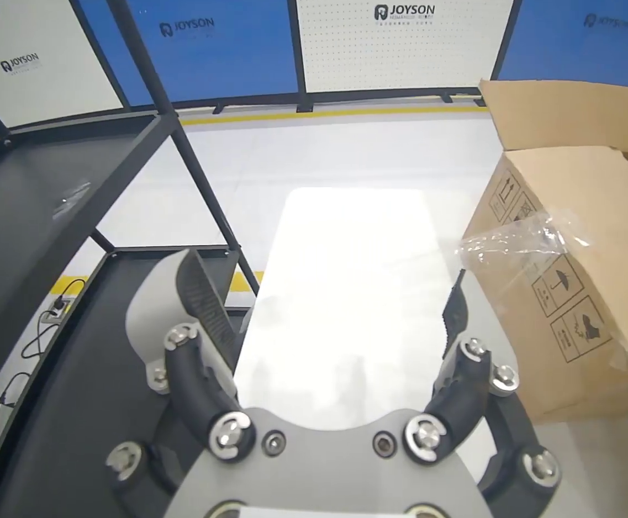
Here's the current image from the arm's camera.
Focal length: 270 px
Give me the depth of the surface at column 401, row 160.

157.2 cm

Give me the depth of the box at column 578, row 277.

17.0 cm

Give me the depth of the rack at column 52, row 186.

34.2 cm

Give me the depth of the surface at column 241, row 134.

194.3 cm

